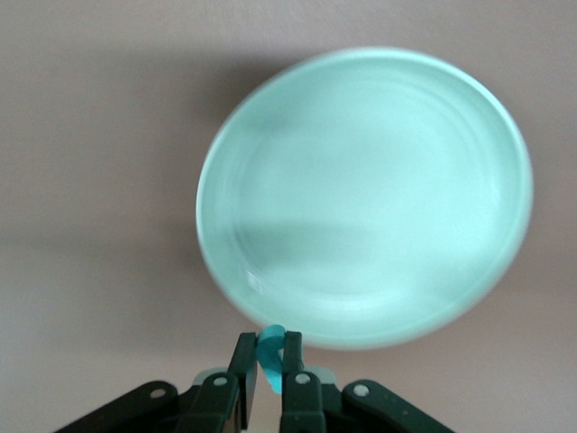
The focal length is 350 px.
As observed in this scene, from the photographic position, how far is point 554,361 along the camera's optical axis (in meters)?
0.308

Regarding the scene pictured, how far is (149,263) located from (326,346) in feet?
0.530

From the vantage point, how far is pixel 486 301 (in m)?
0.276

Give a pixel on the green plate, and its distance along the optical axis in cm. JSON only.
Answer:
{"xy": [361, 198], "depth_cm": 22.9}

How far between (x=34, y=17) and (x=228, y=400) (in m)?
0.213

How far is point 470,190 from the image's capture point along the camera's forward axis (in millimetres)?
224

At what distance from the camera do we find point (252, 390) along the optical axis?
14.9 cm

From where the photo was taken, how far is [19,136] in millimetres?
213

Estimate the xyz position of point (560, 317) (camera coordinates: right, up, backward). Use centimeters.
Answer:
(22.0, -8.0, -28.3)

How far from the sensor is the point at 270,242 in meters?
0.241

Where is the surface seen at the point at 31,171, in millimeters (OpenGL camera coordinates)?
(-168, 32, -224)

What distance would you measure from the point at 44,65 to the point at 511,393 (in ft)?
1.479

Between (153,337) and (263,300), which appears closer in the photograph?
(263,300)

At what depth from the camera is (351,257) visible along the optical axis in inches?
9.82

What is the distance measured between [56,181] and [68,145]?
0.029m

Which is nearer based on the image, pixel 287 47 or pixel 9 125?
pixel 287 47

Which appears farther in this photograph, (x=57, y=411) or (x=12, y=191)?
(x=57, y=411)

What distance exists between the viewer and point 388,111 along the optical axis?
202 mm
